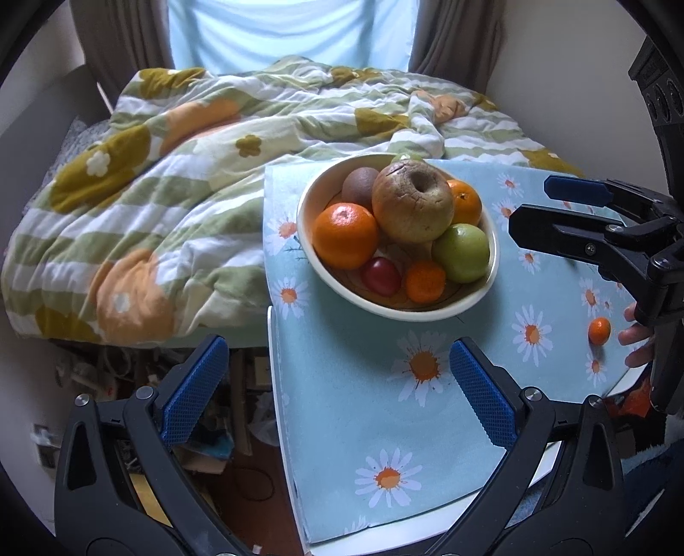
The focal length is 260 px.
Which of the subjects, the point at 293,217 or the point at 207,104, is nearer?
the point at 293,217

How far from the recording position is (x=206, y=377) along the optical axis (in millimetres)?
84

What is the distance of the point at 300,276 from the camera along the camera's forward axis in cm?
23.6

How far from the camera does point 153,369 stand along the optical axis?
55.1cm

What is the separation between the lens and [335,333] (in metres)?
0.211

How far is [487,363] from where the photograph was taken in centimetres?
8.2

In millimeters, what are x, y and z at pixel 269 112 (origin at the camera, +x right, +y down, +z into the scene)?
(-215, -453, 692)

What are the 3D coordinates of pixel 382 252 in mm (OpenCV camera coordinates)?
(39, -8, 241)

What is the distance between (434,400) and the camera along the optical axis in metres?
0.184

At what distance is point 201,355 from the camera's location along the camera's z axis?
87mm

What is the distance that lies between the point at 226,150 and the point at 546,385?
72.4 centimetres

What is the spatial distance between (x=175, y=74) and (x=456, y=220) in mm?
962

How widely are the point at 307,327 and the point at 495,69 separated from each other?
159.0cm

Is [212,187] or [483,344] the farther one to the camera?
[212,187]

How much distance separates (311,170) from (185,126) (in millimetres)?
520

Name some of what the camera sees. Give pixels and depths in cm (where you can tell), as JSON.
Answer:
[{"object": "cloth", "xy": [368, 411], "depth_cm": 17.9}, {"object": "tiny orange fruit", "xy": [599, 330]}, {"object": "brown fruit", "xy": [360, 185], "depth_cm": 24.4}]

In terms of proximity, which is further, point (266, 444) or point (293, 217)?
point (266, 444)

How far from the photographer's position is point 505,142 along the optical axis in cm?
73.0
